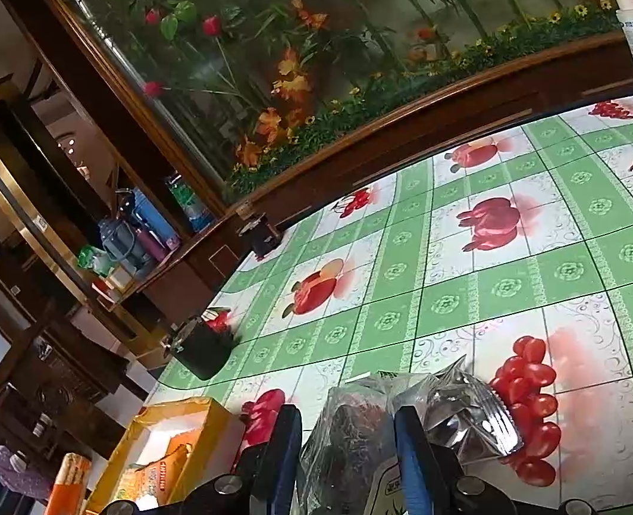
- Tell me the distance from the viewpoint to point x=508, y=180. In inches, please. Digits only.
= 14.0
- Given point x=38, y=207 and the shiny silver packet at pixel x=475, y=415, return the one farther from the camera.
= point x=38, y=207
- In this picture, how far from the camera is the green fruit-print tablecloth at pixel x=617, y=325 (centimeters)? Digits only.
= 15.5
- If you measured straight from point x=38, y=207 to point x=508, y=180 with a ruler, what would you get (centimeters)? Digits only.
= 232.9
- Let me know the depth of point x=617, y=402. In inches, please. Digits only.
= 4.9
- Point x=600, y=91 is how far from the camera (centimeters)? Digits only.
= 82.3
